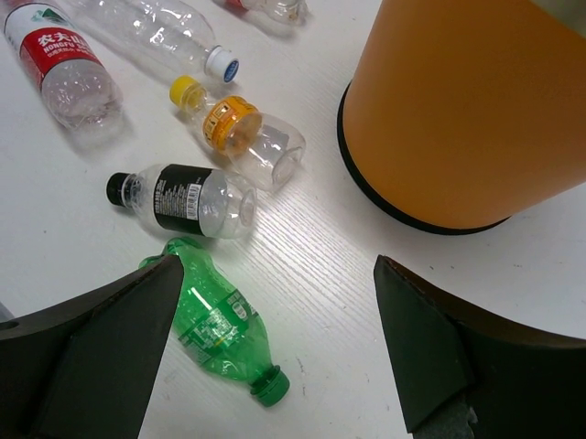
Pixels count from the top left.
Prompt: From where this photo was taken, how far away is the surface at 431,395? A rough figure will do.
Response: I'd estimate 9 cm.

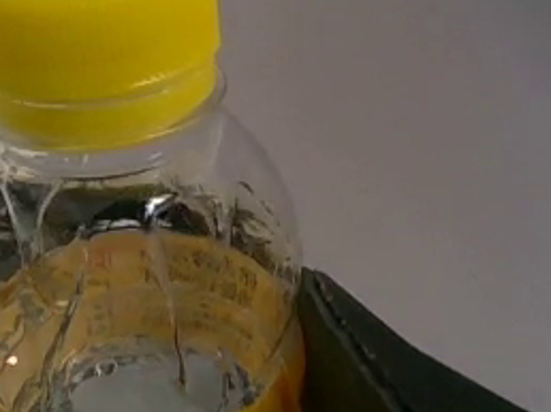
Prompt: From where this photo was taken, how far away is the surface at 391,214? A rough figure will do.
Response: I'd estimate 53 cm.

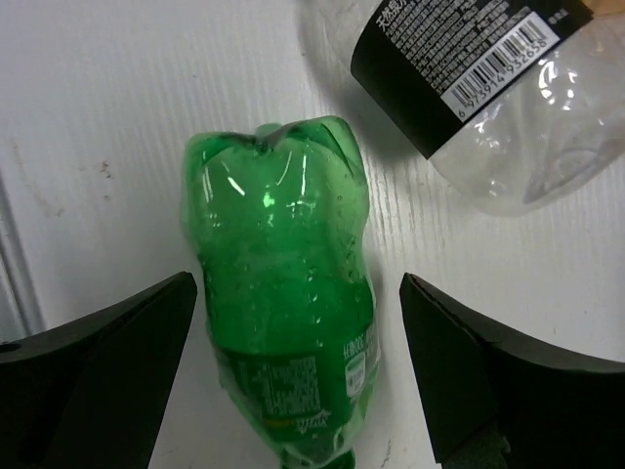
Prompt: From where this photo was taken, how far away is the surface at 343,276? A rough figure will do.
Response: I'd estimate 12 cm.

